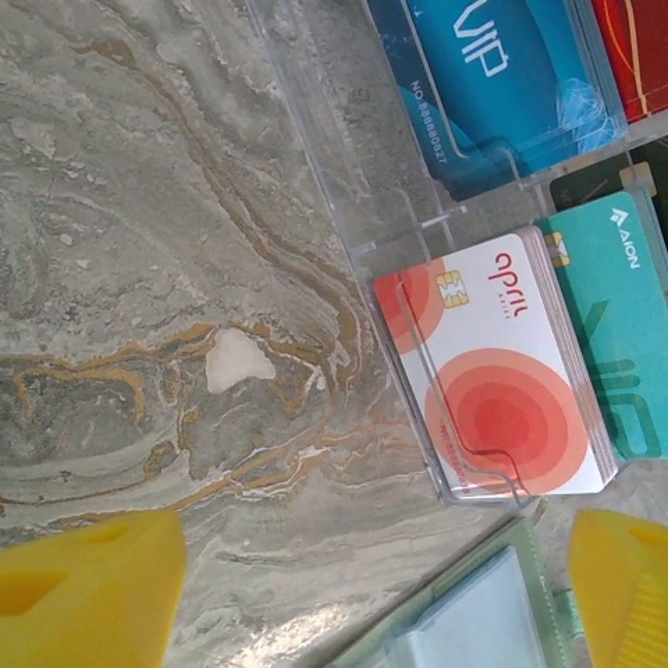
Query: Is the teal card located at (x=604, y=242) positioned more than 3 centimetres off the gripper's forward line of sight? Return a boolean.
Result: True
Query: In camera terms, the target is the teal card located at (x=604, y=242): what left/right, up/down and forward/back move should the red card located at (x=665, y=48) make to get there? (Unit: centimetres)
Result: left: 1.3, then down: 5.1, then forward: 0.9
